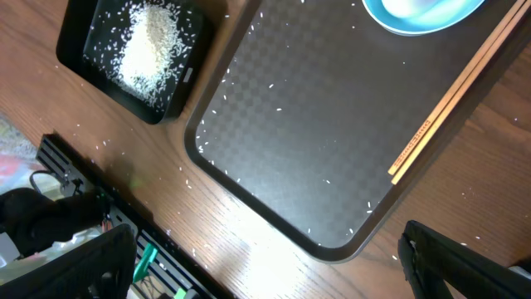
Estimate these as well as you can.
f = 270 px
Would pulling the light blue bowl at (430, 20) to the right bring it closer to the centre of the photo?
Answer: no
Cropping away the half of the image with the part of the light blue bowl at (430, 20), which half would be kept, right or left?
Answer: left
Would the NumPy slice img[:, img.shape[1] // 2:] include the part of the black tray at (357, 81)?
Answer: yes
